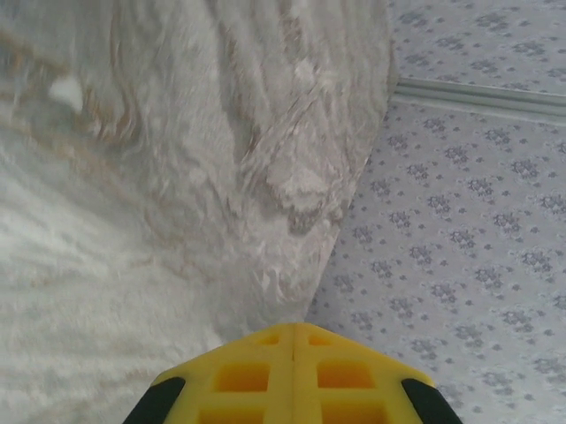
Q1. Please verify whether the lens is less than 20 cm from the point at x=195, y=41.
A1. no

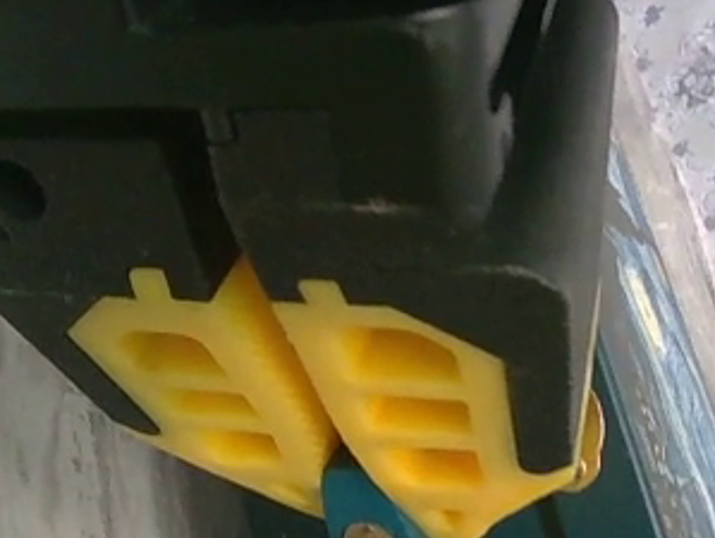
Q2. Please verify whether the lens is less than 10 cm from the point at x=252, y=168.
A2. yes

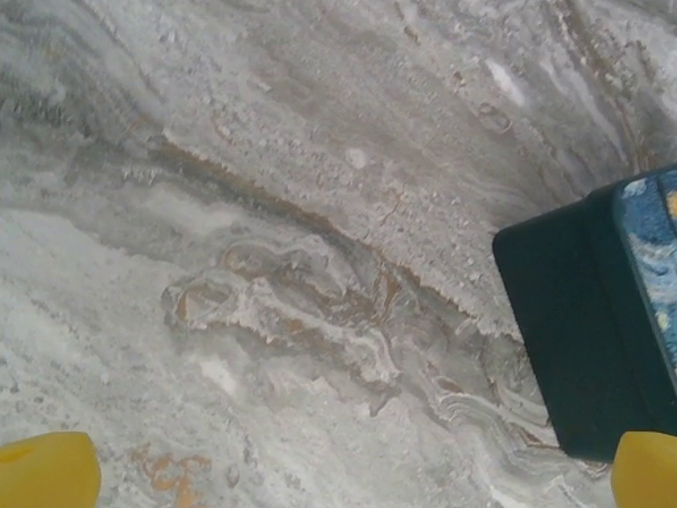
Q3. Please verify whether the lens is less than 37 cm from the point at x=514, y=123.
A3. yes

